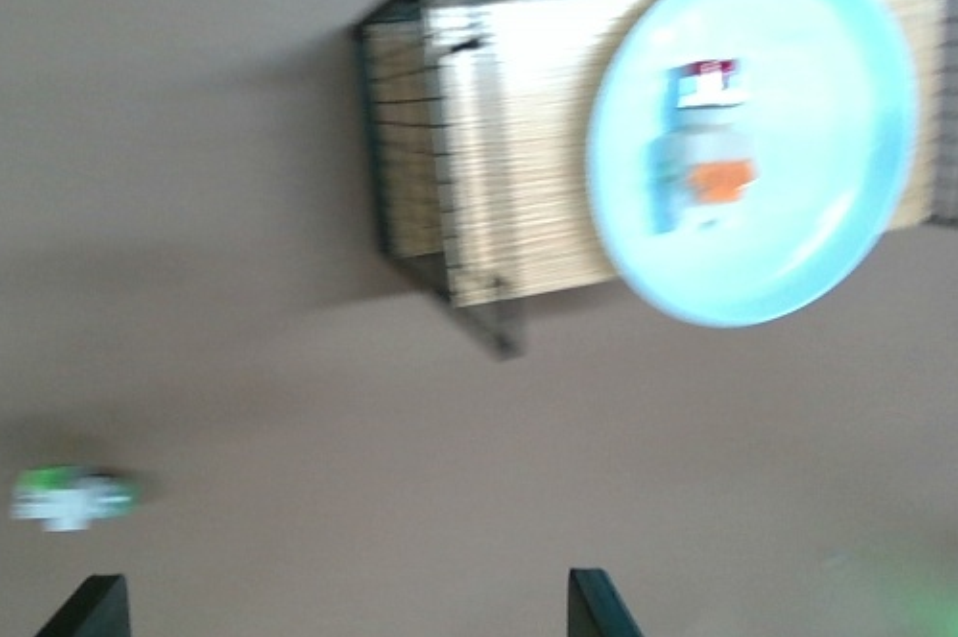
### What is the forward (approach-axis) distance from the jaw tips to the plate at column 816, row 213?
25.0 centimetres

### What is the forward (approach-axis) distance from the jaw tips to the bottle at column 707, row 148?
20.2 centimetres

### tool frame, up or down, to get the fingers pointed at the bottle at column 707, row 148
Up

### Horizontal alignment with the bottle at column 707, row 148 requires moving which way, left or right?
Right

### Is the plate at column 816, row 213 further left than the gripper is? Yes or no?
No

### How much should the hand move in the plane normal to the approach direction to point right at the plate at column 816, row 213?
Right: 23.8 centimetres, up: 9.2 centimetres

